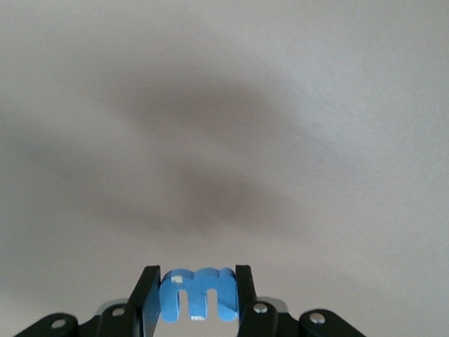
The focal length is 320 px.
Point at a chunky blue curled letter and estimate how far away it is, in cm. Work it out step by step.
Position in the image: (198, 282)
Edge pixels: (198, 270), (199, 320)
Apparent size = √((199 - 198)² + (320 - 270)²) = 50 px
Real size ≈ 2.3 cm
Depth = focal length × real size / apparent size = 320 × 2.3 / 50 = 14.7 cm
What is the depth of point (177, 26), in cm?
20.8
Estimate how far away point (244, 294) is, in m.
0.129
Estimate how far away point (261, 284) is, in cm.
24.1
